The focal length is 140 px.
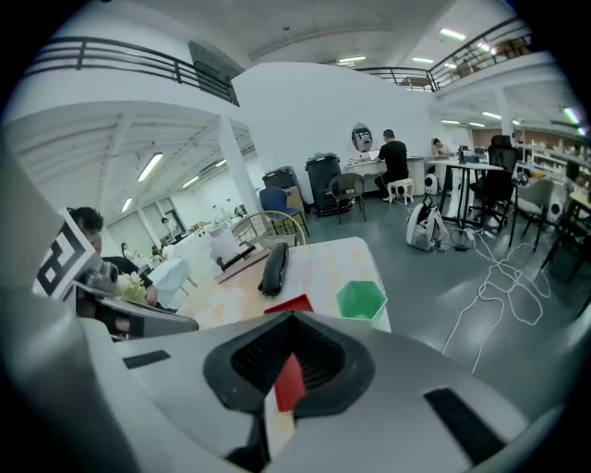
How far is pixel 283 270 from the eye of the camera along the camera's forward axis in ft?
1.206

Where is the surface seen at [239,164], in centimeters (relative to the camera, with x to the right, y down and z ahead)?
(-96.6, -127.7, 211.3)

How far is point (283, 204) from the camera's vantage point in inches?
77.87

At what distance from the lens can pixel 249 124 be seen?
2357 millimetres

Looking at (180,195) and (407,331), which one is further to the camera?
(180,195)

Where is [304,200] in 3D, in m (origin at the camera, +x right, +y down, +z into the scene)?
(0.172, -0.853, 2.919)

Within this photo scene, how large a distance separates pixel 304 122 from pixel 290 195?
1.624 metres

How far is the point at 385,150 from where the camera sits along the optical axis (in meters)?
1.793

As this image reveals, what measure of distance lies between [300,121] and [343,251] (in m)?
3.015

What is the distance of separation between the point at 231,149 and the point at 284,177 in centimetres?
104.2

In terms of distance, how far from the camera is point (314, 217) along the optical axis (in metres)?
2.582

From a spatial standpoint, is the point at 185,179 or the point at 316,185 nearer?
the point at 316,185

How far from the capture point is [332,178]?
2101 mm

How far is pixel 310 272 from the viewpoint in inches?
14.64

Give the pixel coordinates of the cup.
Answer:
[361, 300]

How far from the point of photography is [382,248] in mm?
1311

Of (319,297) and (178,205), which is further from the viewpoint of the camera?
(178,205)

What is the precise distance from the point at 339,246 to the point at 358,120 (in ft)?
10.281
